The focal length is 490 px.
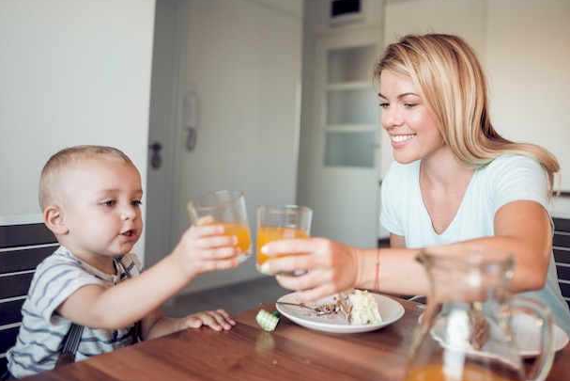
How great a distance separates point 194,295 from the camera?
409 cm

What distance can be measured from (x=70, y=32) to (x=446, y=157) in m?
1.76

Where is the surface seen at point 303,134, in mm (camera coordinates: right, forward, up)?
(213, 5586, 639)

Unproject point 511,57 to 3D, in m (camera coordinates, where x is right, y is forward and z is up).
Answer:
(1.62, 3.51, 0.95)

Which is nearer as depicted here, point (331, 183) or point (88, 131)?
point (88, 131)

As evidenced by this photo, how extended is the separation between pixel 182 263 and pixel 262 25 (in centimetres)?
417

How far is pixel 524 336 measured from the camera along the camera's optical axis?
93cm

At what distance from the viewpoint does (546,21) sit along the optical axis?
336cm

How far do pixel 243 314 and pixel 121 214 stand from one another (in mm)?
373

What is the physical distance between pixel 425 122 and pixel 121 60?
163 cm

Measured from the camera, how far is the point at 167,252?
4.08 m

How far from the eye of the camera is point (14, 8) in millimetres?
2082

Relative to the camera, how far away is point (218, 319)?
1073mm

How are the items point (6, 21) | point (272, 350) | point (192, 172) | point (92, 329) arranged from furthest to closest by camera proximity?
1. point (192, 172)
2. point (6, 21)
3. point (92, 329)
4. point (272, 350)

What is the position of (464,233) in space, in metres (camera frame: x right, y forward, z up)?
(0.53, 1.47, -0.13)

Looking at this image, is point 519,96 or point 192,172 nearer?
point 519,96

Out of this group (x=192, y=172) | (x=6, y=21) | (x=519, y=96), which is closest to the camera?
(x=6, y=21)

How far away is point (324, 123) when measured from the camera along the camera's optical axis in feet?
18.0

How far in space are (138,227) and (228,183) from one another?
328 cm

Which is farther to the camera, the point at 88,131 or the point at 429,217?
the point at 88,131

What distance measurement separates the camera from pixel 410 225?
1.61 m

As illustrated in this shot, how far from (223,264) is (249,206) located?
3.89 m

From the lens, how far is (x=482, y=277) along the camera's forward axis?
591 millimetres
